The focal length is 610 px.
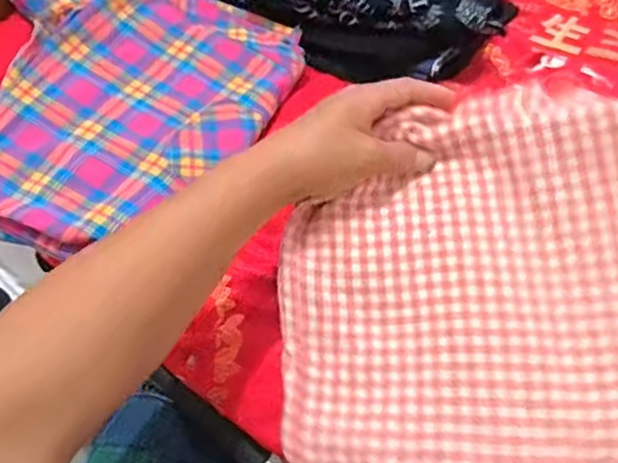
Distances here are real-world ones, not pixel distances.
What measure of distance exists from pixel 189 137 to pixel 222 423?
0.240 m

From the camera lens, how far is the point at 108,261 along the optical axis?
323 mm

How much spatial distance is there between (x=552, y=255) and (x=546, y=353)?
61 millimetres

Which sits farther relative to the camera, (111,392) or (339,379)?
(339,379)

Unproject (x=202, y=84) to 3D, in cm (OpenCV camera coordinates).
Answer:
(-10.2, -14.0, 56.4)

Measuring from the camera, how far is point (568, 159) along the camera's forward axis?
0.382 m

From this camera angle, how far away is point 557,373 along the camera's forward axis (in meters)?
0.360

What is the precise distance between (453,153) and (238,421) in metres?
0.241

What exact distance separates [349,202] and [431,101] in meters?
0.092

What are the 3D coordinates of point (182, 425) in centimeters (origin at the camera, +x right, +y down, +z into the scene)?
(-10.1, 15.3, 48.7)

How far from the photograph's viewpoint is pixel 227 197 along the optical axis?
34.6cm

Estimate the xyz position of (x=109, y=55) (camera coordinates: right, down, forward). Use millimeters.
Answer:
(-191, -168, 562)

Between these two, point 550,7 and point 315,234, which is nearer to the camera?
point 315,234

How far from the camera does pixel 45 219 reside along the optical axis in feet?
1.557

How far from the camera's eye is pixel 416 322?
389 millimetres

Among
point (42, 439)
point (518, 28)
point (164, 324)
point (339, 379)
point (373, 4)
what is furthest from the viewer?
point (518, 28)

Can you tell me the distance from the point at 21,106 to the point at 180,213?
279 millimetres

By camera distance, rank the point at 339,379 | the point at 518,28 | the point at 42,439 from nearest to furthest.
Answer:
1. the point at 42,439
2. the point at 339,379
3. the point at 518,28

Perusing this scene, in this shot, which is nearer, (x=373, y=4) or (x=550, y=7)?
(x=373, y=4)

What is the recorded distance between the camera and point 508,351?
366 millimetres

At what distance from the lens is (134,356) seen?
0.336 m

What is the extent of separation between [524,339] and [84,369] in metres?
0.248

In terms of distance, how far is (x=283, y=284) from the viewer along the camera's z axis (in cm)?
40.5
